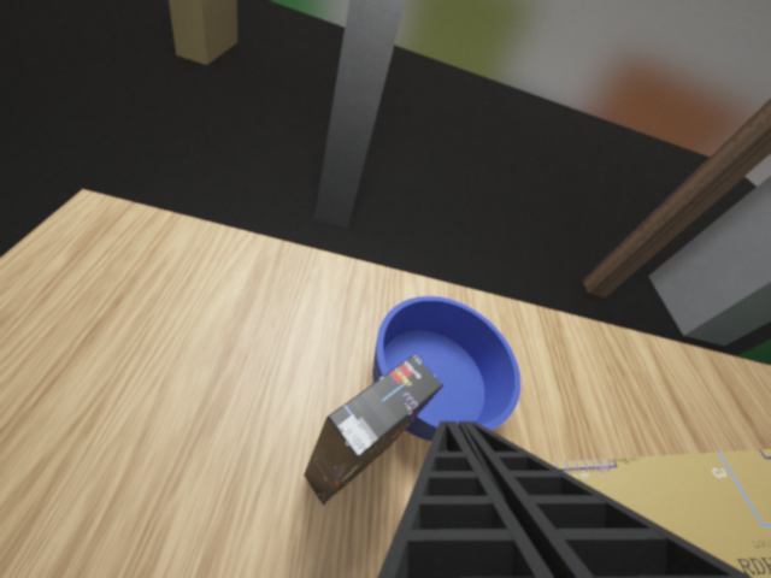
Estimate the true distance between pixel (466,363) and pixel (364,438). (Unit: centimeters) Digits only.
15.6
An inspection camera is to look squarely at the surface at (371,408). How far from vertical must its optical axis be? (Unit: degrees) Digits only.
0
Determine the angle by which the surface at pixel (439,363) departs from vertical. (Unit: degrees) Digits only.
90
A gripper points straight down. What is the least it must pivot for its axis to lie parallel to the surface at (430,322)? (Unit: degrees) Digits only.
11
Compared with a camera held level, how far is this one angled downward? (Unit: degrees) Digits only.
46
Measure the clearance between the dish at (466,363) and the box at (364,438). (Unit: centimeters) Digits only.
0.7
